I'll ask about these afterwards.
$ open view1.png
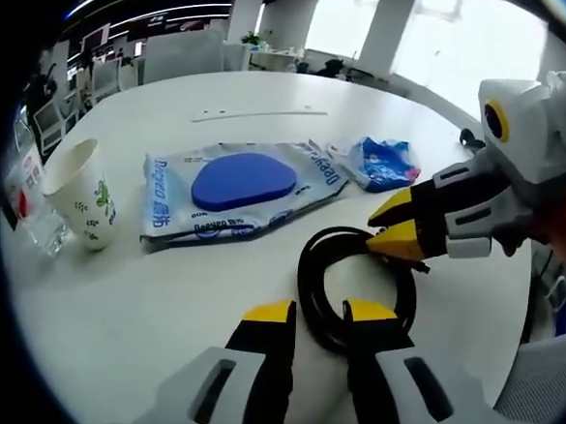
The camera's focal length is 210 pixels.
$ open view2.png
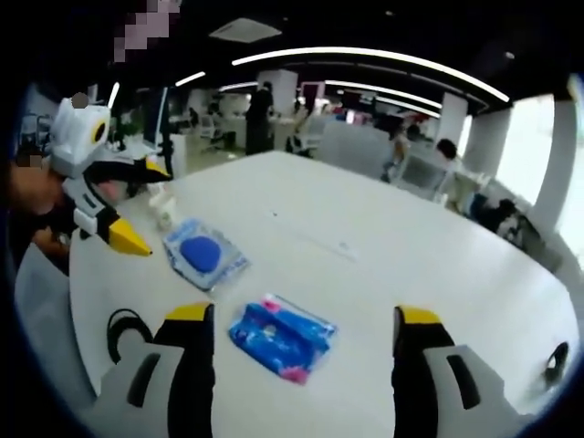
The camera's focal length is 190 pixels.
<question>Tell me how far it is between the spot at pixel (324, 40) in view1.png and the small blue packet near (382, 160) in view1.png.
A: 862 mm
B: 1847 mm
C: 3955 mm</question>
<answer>C</answer>
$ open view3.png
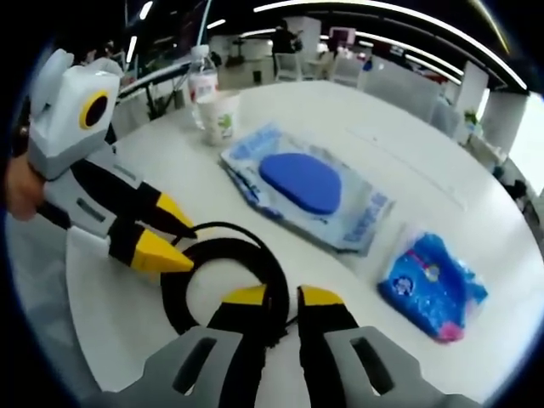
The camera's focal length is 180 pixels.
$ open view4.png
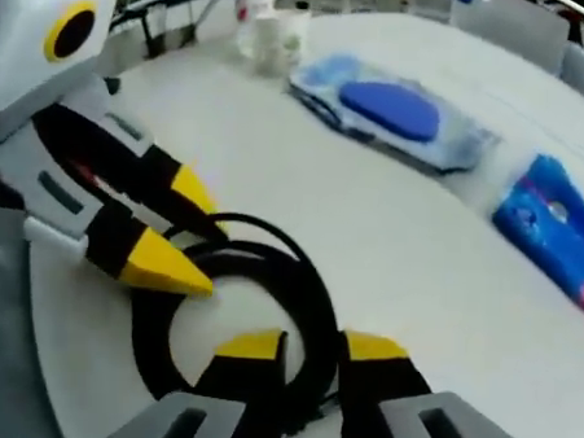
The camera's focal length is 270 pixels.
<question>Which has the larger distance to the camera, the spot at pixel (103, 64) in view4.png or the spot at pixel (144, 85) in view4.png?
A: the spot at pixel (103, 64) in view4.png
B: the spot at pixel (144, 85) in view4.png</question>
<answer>A</answer>
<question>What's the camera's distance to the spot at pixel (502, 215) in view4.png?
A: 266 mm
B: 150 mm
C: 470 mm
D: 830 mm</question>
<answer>B</answer>
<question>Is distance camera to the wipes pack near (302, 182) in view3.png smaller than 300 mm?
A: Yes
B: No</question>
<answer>A</answer>
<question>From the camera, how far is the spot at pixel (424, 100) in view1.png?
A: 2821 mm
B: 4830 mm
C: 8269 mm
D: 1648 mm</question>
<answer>D</answer>
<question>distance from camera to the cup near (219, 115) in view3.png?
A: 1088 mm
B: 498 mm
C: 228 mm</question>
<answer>C</answer>
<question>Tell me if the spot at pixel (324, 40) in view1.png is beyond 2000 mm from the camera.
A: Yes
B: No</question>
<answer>A</answer>
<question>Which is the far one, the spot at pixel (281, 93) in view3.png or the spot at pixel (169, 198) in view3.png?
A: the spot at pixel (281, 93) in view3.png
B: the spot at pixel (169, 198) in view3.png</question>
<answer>A</answer>
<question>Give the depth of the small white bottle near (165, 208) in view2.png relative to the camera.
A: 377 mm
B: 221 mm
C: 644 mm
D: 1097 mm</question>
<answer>A</answer>
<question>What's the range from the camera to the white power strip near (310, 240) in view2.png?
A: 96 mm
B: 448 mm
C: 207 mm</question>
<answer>B</answer>
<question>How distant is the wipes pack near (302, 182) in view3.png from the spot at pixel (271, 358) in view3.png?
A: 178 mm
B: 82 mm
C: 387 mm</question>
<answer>A</answer>
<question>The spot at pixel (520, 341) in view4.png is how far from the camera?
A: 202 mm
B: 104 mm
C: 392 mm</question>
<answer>B</answer>
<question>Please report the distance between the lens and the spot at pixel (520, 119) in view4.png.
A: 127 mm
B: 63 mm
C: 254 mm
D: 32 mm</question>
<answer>C</answer>
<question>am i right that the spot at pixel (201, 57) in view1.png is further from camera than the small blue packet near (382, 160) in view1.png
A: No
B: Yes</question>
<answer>B</answer>
